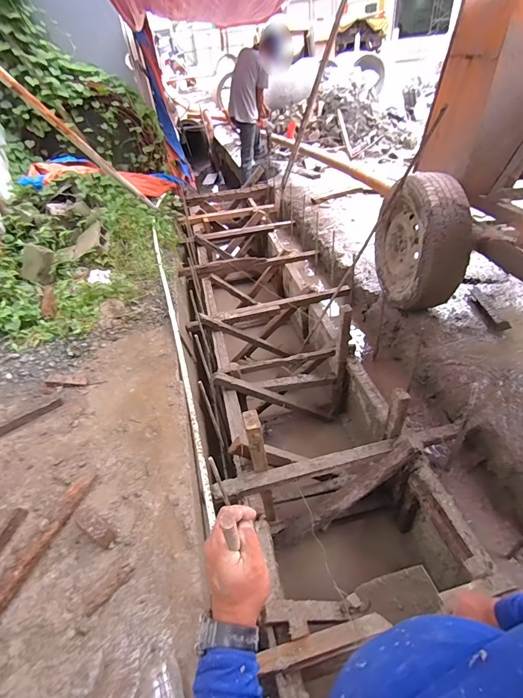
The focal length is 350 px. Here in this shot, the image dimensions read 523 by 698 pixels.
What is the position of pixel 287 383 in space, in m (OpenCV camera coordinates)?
(0.124, 0.160, 1.656)

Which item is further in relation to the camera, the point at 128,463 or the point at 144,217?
the point at 144,217

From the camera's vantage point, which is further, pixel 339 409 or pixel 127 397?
pixel 339 409

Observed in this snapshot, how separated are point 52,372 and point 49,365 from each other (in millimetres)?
62

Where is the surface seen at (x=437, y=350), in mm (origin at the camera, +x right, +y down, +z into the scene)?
(737, 5, 1473)

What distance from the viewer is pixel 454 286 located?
1.491 m

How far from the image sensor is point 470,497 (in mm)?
1169

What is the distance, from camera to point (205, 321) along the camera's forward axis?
184.5cm

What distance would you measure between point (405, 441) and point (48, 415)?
130.3 cm

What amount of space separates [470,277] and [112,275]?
1.907 m

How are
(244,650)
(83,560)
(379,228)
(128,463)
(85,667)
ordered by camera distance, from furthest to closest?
(379,228), (128,463), (83,560), (85,667), (244,650)

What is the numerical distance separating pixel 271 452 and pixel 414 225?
107.5cm

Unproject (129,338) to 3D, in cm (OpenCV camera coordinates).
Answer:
(-63.4, -5.2, 168.7)

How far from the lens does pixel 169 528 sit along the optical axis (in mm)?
982

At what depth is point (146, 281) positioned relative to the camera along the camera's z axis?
6.413ft

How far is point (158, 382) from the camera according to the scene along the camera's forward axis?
56.80 inches

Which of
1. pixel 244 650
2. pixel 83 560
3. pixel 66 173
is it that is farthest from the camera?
pixel 66 173

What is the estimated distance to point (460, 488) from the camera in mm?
1199

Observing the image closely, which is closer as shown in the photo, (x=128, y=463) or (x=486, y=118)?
(x=128, y=463)

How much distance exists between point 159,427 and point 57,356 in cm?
66.3

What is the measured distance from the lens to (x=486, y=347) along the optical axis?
1456mm

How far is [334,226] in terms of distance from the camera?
98.38 inches

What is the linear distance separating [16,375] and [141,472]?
32.31 inches
